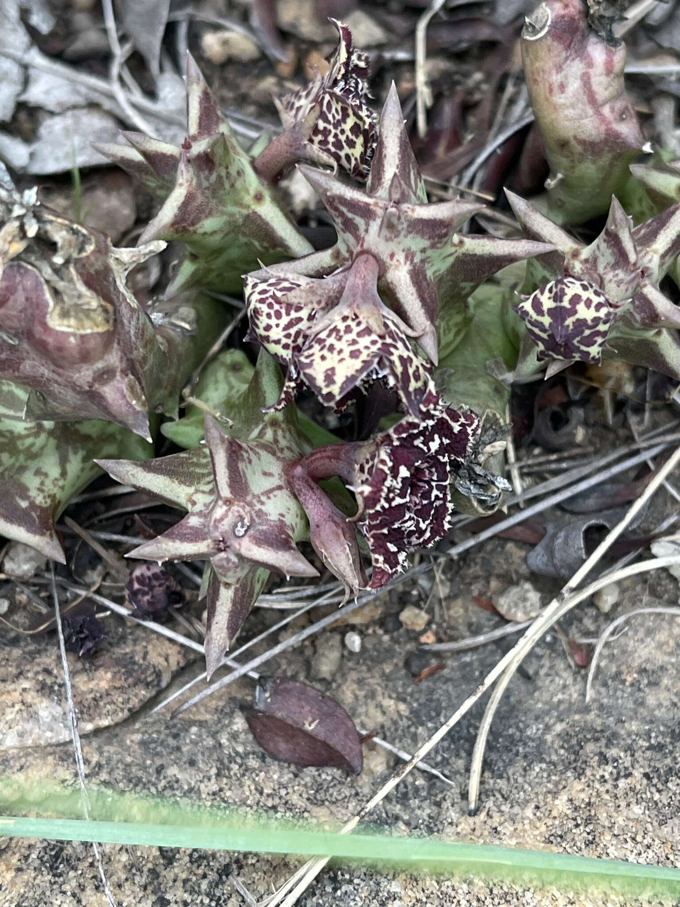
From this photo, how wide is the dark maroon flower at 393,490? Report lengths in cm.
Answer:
Somewhere near 1.7 cm.
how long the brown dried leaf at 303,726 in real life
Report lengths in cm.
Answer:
About 1.9 cm.
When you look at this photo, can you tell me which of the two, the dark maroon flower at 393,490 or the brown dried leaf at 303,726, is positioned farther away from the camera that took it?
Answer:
The more distant is the brown dried leaf.
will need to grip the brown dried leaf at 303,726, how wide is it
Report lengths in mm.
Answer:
12 mm or so.
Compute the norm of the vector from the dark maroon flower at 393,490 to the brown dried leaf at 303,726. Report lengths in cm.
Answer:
It comes to 4.7 cm.
